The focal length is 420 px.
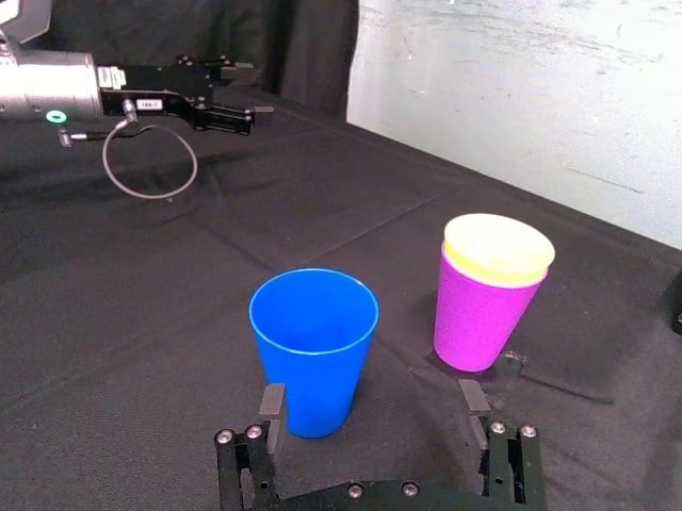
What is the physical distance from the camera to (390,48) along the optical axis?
2.988 feet

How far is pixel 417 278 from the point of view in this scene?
1.213 ft

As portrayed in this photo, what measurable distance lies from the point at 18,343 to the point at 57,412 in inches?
2.94

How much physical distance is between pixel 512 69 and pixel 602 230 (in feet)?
1.36

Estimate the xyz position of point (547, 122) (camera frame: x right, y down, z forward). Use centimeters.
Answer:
(35.0, -24.2, 72.2)

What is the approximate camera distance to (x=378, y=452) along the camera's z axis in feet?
0.77

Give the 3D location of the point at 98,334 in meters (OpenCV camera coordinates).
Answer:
(-0.174, 0.051, 0.294)

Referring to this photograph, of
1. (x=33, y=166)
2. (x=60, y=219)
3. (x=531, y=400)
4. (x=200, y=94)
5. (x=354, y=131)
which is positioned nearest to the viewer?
(x=531, y=400)

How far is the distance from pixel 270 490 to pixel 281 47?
2.959 ft

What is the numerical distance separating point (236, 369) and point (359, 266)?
0.15 m

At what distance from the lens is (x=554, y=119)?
28.02 inches

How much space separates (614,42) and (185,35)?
721mm

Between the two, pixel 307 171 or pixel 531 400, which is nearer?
pixel 531 400

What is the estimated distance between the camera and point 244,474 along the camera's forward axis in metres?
0.22

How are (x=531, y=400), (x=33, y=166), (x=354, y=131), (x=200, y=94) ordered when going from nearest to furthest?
(x=531, y=400) < (x=200, y=94) < (x=33, y=166) < (x=354, y=131)

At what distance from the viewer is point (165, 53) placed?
78.2 cm

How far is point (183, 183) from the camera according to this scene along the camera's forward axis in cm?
48.9

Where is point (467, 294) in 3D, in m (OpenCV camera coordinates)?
(0.071, 0.019, 0.243)

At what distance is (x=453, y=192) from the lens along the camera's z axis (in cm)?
51.4

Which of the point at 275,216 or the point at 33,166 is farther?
the point at 33,166

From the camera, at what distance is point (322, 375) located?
0.19m
